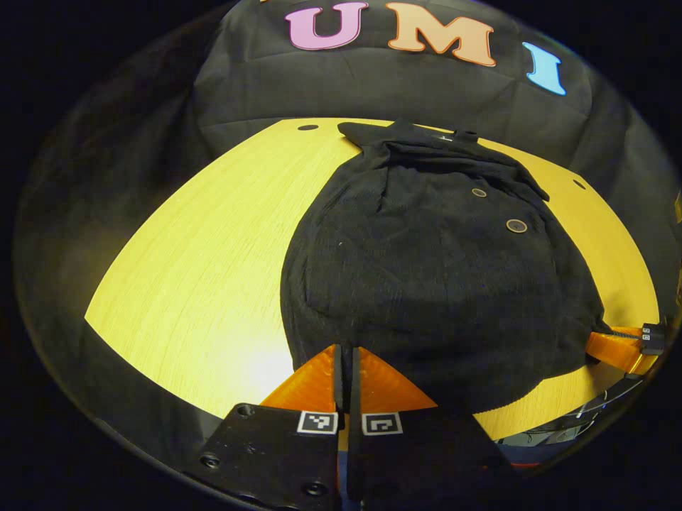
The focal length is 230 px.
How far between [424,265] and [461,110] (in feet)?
2.240

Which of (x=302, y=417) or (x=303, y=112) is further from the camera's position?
(x=303, y=112)

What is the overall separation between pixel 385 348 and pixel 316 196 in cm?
19.0

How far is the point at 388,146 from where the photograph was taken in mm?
268

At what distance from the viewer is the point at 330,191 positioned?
24.6 centimetres

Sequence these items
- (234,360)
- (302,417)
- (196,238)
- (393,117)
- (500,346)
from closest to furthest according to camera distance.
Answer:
(302,417) < (500,346) < (234,360) < (196,238) < (393,117)

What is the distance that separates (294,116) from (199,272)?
28.92 inches

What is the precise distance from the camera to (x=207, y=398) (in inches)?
4.34

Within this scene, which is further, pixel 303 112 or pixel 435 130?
pixel 303 112

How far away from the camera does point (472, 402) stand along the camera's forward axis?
91 millimetres

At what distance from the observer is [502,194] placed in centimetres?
23.4

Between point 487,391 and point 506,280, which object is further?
point 506,280

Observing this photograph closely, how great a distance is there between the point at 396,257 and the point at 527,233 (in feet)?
0.499

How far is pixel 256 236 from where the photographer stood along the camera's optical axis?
0.712 ft

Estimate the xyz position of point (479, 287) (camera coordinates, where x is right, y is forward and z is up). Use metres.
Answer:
(0.105, 0.145, -0.027)

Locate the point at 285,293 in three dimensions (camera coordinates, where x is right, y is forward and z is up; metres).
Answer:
(-0.043, 0.166, -0.033)

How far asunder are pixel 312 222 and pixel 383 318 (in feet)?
0.401

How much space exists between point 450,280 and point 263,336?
0.147 metres

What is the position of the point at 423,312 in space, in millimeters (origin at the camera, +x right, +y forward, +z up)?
(55, 139, -44)

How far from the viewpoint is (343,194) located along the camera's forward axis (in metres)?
0.239

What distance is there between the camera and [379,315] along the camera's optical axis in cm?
14.3

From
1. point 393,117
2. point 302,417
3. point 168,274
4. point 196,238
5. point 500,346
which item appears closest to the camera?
point 302,417

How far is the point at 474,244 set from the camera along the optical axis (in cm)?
17.8
